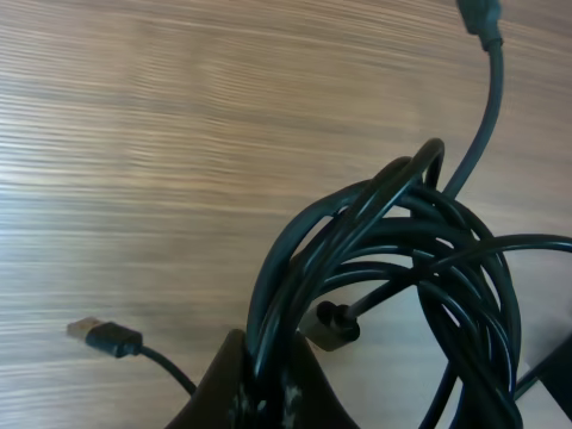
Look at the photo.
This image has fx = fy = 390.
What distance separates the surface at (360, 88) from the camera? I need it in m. 0.250
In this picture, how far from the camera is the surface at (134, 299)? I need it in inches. 7.9
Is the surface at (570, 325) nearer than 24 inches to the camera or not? yes
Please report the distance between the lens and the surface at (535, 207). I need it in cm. 28.9
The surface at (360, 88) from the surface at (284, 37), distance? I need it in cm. 5.8
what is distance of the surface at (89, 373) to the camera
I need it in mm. 192
